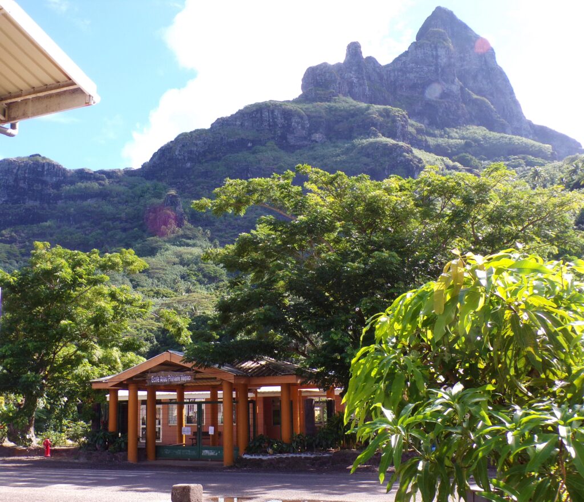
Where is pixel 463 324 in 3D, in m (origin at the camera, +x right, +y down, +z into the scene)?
(0.77, 0.33, 2.64)

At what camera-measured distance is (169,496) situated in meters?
12.0

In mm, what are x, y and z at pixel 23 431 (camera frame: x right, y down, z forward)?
(-11442, 7697, 25203)

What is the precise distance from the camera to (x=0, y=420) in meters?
23.8

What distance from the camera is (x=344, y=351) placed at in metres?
16.4

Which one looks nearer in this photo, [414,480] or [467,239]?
[414,480]

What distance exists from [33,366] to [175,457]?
274 inches

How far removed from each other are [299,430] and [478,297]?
20.1 m

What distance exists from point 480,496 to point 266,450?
684 inches

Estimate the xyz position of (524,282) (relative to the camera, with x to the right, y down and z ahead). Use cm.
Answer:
(109, 15, 277)

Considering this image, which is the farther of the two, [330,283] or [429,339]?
[330,283]

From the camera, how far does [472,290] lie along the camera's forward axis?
2756mm

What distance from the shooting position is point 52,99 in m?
4.57

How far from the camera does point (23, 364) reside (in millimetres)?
22594

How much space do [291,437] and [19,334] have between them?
40.7 ft

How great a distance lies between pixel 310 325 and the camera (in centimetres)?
1692

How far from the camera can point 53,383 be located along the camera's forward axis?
24.2m

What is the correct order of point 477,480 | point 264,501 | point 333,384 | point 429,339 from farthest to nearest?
1. point 333,384
2. point 264,501
3. point 429,339
4. point 477,480

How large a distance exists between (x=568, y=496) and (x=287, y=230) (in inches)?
656

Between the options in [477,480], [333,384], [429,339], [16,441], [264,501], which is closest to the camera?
[477,480]

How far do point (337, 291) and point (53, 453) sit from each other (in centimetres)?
1421

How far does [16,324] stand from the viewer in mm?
23578

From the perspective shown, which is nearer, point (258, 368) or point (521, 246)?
point (521, 246)
